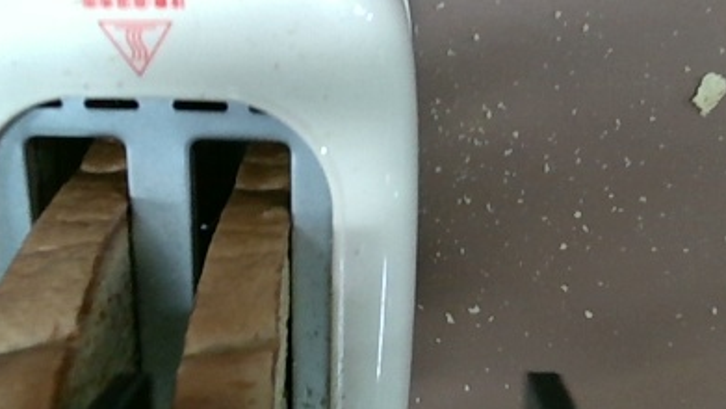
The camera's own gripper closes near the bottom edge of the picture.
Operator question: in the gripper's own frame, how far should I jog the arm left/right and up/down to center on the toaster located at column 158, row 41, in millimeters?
42mm left, then 81mm up
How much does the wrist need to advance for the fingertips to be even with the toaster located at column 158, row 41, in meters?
0.011m
